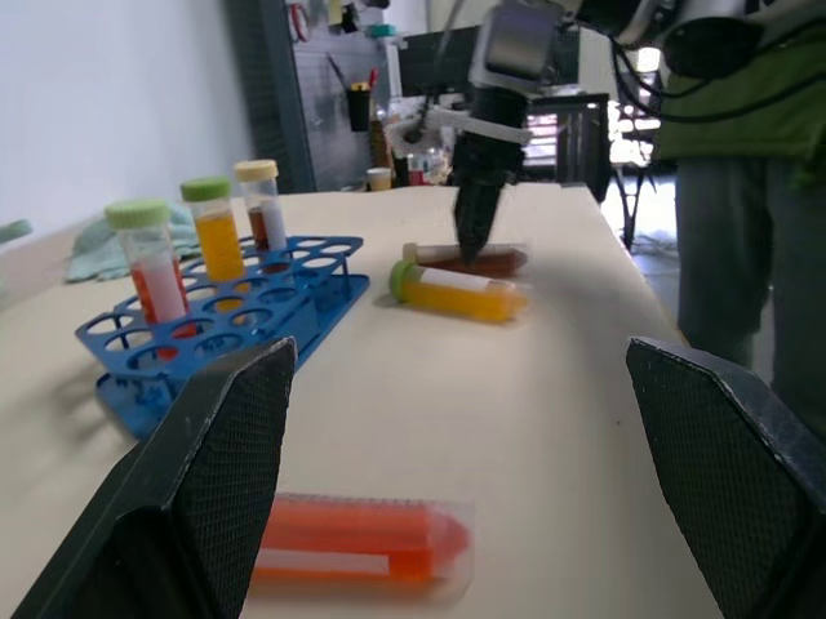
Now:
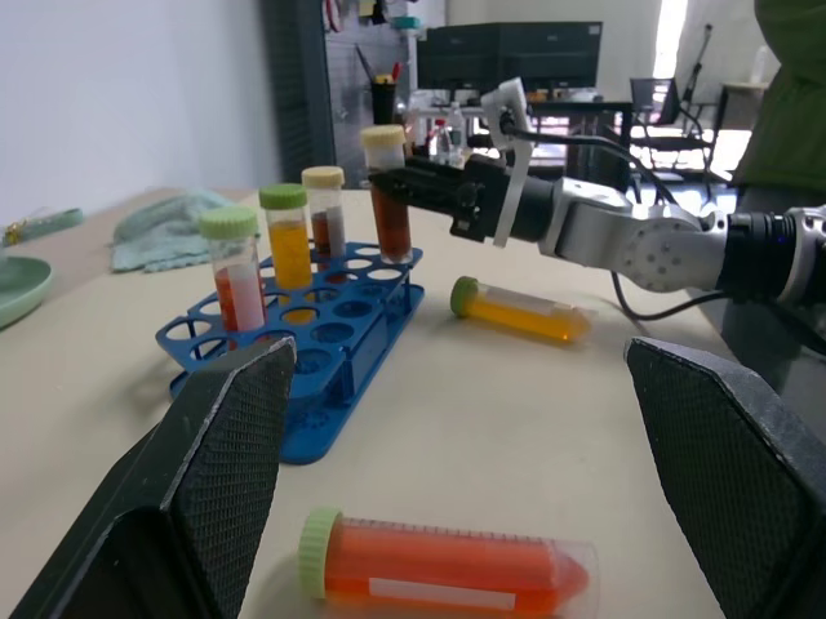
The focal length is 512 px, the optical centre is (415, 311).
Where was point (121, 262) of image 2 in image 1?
[76, 272]
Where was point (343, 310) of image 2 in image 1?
[267, 296]
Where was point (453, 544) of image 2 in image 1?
[332, 511]
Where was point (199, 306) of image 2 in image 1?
[127, 302]
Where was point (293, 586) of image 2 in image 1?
hidden
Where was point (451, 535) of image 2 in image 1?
[332, 503]
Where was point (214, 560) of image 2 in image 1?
on the gripper
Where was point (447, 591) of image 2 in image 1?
[321, 557]
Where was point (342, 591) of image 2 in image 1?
hidden
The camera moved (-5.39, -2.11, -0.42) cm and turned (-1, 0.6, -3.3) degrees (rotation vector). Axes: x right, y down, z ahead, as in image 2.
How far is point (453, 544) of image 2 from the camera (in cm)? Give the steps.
Match in image 1: (332, 511)
Lens distortion: small
Corrected for the turn = (332, 511) rotated by (1, -0.6, 3.3) degrees = (316, 496)
Disparity in x = 316 - 453 = -137 px
Pixels from centre = 316 - 415 = -99 px
Depth = (focal length · move right - pixels from centre · move ahead) / disparity = (512 · (-5.39) - (-99) · (-0.42)) / (-137) = (-2759.68 - 41.58) / (-137) = -2801.26 / (-137) = 20.4 cm
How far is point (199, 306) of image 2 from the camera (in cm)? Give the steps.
Match in image 1: (127, 302)
Lens distortion: small
Corrected for the turn = (127, 302) rotated by (1, -0.6, 3.3) degrees = (121, 276)
Disparity in x = 121 - 199 = -78 px
Pixels from centre = 121 - 415 = -294 px
Depth = (focal length · move right - pixels from centre · move ahead) / disparity = (512 · (-5.39) - (-294) · (-0.42)) / (-78) = (-2759.68 - 123.48) / (-78) = -2883.16 / (-78) = 37.0 cm
